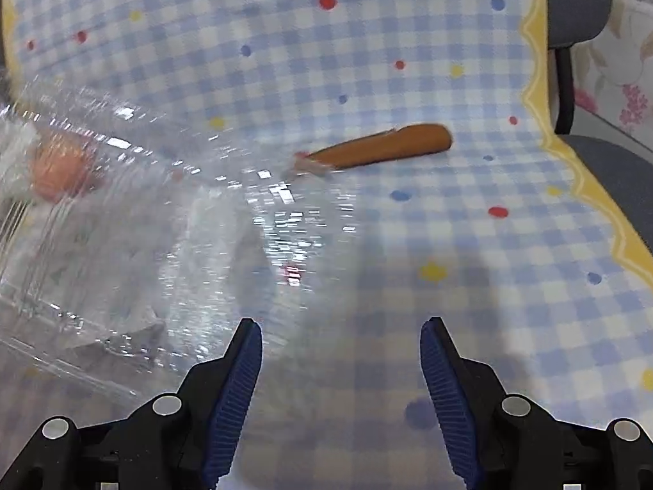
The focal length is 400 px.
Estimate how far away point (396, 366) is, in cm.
17.8
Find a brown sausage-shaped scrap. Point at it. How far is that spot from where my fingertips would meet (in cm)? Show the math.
Where the fingertips would meet: pixel (343, 340), depth ≈ 12.9 cm
Brown sausage-shaped scrap: pixel (380, 147), depth ≈ 32.9 cm
Forward = object depth - fingertip depth = 32.9 - 12.9 = 20.0 cm
Right of the fingertips ≈ 3.4 cm
Down from the fingertips ≈ -10.8 cm
Total distance = √(forward² + right² + down²) = √(20.0² + 3.4² + (-10.8)²) = 23.0 cm
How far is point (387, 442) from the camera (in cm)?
14.9
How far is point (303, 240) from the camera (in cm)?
25.1
